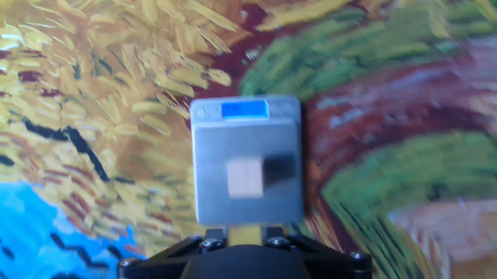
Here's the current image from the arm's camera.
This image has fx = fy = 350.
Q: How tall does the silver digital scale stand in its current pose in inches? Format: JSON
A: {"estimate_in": 0.7}
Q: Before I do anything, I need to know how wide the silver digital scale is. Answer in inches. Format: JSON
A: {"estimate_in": 4.1}
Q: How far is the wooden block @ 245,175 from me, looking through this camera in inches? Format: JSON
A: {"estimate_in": 13.0}
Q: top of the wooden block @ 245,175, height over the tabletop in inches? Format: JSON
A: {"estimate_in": 0.7}
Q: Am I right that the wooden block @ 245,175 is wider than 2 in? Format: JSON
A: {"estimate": false}
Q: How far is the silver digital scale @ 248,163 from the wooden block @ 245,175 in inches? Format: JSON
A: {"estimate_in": 0.5}
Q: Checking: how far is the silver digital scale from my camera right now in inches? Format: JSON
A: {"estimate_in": 13.0}
